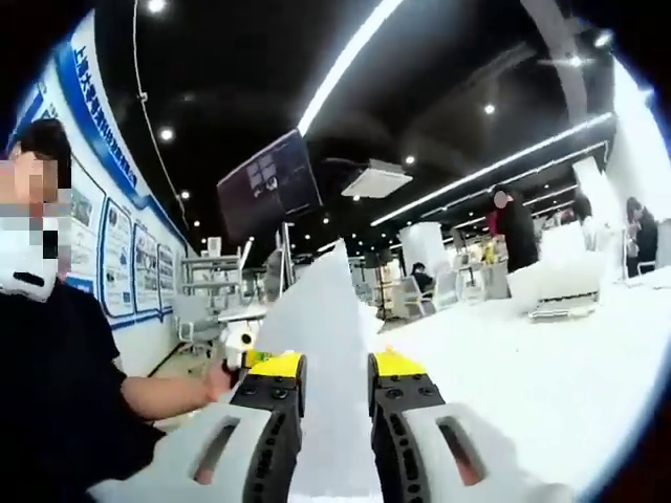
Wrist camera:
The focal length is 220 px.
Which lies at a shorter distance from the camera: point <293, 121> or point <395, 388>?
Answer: Point <395, 388>
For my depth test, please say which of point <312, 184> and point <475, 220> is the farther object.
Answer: Point <475, 220>
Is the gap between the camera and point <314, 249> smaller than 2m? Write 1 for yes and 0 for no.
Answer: 0
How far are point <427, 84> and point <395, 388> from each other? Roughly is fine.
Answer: 2.8m
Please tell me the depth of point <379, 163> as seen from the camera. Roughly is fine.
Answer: 3.1m
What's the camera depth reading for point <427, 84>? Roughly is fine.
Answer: 1.8m
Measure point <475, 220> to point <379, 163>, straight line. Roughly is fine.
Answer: 4.4m
